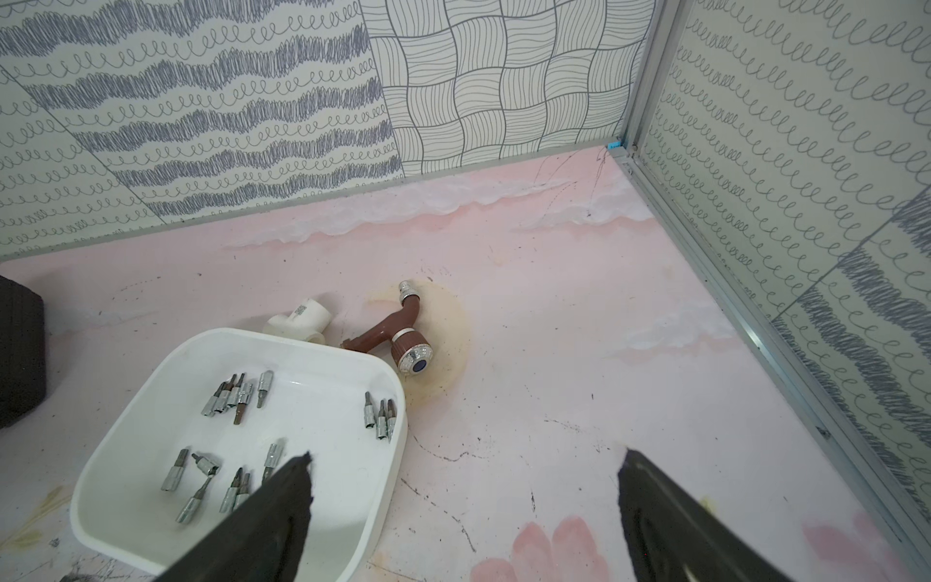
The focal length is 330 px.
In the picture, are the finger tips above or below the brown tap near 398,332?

below

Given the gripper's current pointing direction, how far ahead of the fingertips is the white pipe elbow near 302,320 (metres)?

0.237 m

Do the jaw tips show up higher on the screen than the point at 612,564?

yes

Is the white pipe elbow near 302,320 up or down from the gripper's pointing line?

down

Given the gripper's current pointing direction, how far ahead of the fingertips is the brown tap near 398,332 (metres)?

0.224 m

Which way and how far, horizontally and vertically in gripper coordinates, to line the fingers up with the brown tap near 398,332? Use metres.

0.069 m left, then 0.109 m down

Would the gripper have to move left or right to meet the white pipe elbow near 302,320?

left

